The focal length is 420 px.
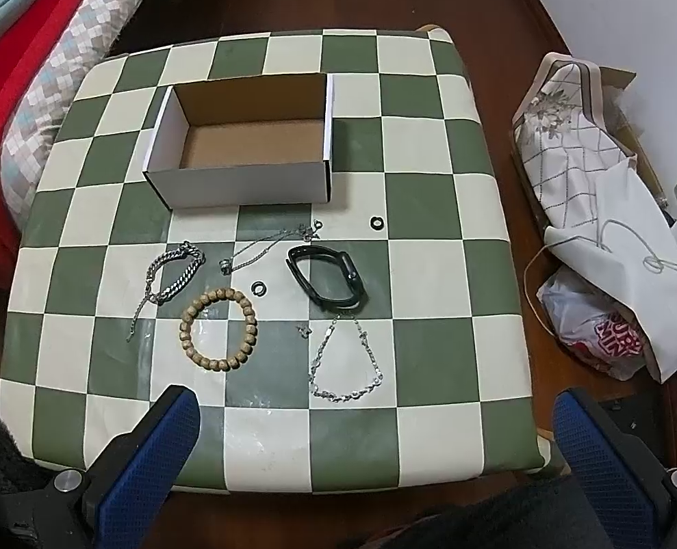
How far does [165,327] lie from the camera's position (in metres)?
0.382

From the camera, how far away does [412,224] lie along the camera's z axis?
1.369 feet

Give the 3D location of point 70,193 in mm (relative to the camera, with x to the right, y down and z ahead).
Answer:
(-337, -98, 442)

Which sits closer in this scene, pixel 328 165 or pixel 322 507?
pixel 328 165

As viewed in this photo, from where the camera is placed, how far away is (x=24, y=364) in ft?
1.197

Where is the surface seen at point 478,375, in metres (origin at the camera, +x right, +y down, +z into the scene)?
(0.126, 0.092, 0.361)

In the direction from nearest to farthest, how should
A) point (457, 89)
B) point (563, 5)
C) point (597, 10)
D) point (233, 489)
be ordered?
1. point (233, 489)
2. point (457, 89)
3. point (597, 10)
4. point (563, 5)

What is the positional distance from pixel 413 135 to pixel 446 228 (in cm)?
12.4

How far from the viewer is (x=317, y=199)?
420mm

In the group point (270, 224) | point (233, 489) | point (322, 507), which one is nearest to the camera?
point (233, 489)

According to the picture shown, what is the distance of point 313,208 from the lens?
426 millimetres

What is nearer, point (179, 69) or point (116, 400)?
point (116, 400)

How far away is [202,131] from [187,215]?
0.113 m

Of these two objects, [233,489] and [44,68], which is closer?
[233,489]

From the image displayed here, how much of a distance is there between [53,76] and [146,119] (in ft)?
0.829

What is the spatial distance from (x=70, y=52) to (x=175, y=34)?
788 mm

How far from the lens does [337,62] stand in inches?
19.93

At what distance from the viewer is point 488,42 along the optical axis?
1.169 metres

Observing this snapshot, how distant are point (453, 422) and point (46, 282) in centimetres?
45.6

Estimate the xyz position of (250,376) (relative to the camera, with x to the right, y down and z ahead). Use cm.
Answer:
(-8.0, 9.1, 36.5)

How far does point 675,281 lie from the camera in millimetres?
577

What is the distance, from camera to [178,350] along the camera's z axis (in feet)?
1.227

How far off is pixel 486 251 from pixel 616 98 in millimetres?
708
